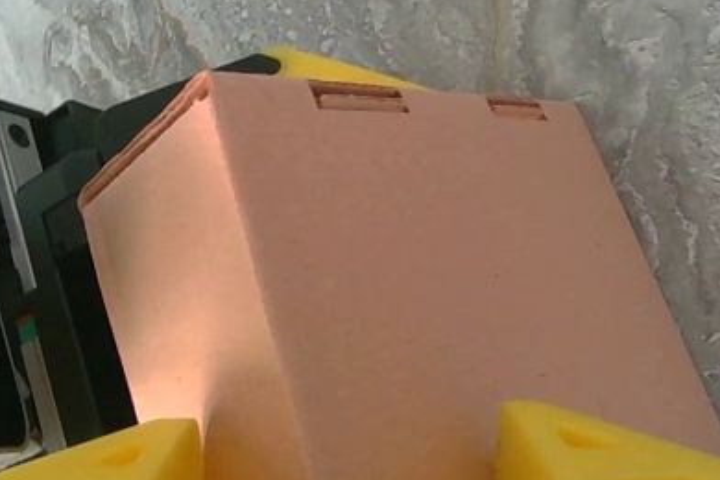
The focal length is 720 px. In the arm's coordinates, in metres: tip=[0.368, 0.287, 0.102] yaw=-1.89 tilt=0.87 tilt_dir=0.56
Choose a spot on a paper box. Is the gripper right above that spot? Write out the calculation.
Paper box: pixel (412, 281)
Going straight down, the gripper lands at: (614, 346)
Gap right in the image ≈ 0.004 m
Gap up in the image ≈ 0.021 m
Image right, in the arm's axes = (cos(yaw), sin(yaw)) = (cos(-1.89), sin(-1.89)) = (-0.314, -0.949)
Image up, in the arm's axes = (-sin(yaw), cos(yaw)) = (0.949, -0.314)
Move = gap right × image right + gap up × image up = 0.004 × (-0.314, -0.949) + 0.021 × (0.949, -0.314) = (0.019, -0.010) m
New position = tip + move = (0.368, 0.287) + (0.019, -0.010) = (0.387, 0.277) m
Distance to move = √(0.019² + (-0.010)²) = 0.021 m
Lined up (within 0.02 m)? 0.021 ≥ 0.02, so no
